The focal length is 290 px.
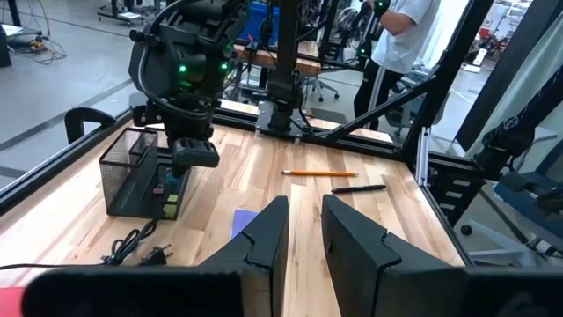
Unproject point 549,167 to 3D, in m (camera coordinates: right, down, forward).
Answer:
(1.571, 0.041, 1.663)

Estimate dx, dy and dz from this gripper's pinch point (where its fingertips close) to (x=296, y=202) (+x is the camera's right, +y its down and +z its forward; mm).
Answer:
(14, 60, 436)

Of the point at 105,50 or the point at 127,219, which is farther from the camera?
the point at 105,50

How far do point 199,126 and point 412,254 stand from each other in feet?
1.212

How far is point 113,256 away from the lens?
13.94 inches

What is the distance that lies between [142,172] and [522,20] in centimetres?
338.7

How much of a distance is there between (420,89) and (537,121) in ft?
0.931

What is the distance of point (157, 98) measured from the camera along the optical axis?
1.100 feet

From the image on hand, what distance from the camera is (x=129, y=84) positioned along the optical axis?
3.186 m

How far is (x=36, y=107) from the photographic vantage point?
2399mm

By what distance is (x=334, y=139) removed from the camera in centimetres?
76.9

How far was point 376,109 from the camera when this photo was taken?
717 mm

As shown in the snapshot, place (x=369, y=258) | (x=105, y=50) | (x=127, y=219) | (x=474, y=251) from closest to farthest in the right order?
(x=369, y=258) < (x=127, y=219) < (x=474, y=251) < (x=105, y=50)

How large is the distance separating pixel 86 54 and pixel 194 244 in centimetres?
443.1

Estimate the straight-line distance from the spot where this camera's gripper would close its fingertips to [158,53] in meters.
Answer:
0.304

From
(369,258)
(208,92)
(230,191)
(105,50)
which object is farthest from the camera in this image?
(105,50)

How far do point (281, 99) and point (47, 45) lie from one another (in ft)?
14.670

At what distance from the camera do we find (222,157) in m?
0.630

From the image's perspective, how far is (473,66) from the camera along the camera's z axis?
4.406 metres

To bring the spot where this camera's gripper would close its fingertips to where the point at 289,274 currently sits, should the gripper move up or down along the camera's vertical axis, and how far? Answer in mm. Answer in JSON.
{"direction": "down", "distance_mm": 141}

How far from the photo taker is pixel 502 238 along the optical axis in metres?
1.711

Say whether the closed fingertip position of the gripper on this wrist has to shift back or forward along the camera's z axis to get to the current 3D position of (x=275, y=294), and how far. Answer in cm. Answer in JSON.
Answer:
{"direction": "back", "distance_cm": 4.6}

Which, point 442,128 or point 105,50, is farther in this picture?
point 105,50

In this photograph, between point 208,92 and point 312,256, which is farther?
point 312,256

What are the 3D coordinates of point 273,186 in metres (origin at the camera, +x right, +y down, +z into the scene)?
(-0.021, 0.051, 0.576)

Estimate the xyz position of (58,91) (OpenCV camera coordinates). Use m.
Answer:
(-2.176, -0.674, 2.725)

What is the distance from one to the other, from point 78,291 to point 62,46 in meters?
5.036
